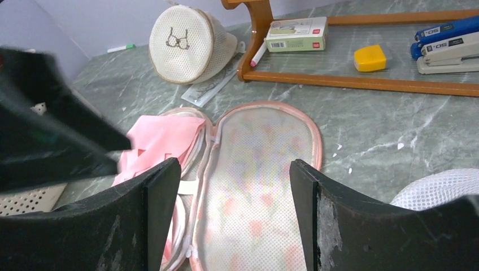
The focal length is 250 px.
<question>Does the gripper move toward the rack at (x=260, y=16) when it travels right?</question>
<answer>Yes.</answer>
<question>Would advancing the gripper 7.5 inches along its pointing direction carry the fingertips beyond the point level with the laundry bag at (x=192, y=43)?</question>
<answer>No.</answer>
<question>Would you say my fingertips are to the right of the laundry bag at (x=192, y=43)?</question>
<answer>Yes.</answer>
